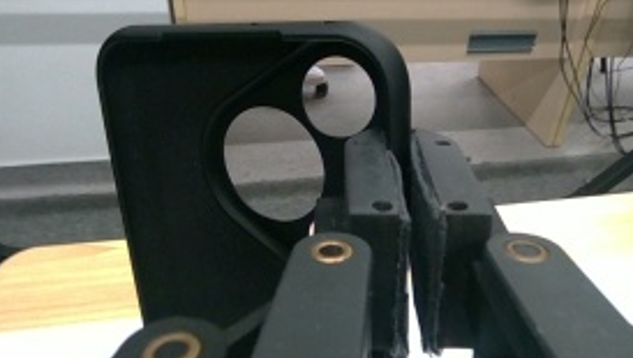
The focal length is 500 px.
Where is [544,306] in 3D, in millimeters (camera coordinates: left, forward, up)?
(-28, 60, -15)

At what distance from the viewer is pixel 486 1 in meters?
1.339

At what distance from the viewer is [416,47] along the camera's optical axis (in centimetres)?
140.9

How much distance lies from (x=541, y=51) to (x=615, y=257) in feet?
4.050

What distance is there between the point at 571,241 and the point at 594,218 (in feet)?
0.154

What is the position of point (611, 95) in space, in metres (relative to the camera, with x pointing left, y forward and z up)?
(-1.001, 1.624, 0.281)

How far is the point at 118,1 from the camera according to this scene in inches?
46.53

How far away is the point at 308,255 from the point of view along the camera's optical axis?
7.2cm

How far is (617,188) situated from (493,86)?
67.7 centimetres

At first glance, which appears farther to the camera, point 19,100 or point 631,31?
point 631,31

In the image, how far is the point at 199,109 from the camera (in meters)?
0.141

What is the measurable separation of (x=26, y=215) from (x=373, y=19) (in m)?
1.055

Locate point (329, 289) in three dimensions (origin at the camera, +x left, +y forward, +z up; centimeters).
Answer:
(-0.2, 6.5, -1.4)

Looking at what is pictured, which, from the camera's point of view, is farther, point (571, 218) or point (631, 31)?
point (631, 31)

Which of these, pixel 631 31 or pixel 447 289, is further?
pixel 631 31

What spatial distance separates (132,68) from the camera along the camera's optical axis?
0.137 meters

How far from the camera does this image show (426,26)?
1.368 m

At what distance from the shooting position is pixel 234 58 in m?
0.133

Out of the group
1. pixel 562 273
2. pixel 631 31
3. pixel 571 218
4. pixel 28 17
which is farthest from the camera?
pixel 631 31

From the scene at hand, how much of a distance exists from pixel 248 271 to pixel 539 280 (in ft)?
0.372

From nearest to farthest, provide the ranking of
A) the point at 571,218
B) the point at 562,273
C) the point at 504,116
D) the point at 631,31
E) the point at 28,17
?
1. the point at 562,273
2. the point at 571,218
3. the point at 28,17
4. the point at 631,31
5. the point at 504,116

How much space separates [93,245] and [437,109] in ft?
5.394

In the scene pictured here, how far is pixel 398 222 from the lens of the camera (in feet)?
0.263
